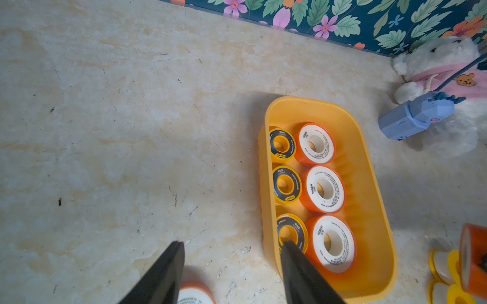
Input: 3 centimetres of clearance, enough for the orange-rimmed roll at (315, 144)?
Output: No
